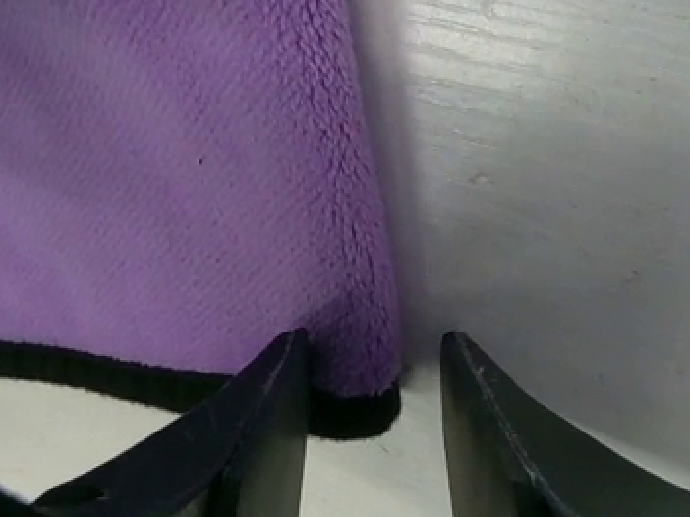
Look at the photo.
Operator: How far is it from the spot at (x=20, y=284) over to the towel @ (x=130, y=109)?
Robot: About 2.8 inches
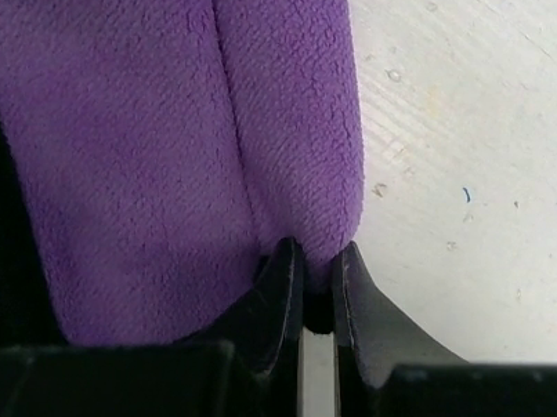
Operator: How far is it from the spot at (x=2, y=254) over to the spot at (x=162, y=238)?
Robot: About 1.5 inches
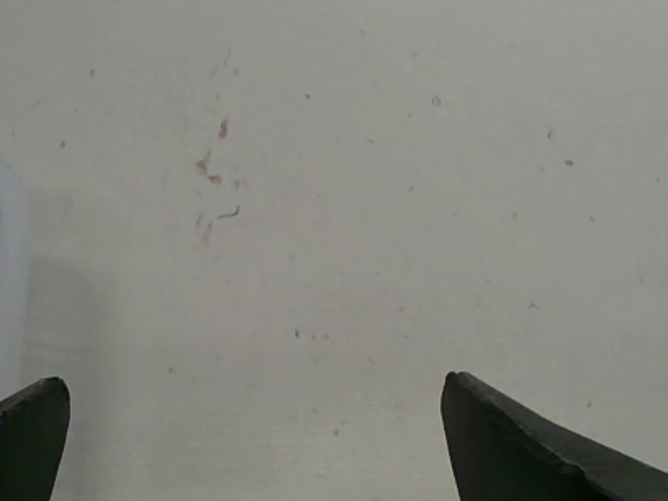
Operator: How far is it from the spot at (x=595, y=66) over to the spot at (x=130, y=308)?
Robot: About 16.3 inches
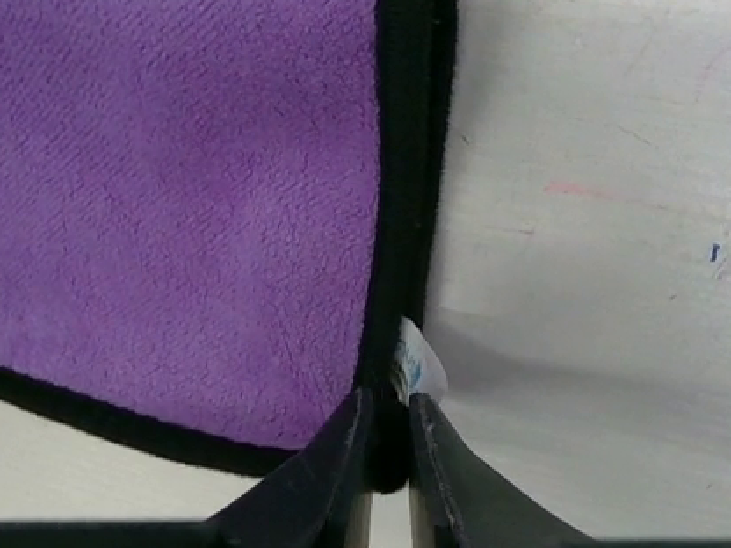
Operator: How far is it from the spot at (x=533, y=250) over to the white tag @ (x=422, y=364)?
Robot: About 1.5 inches
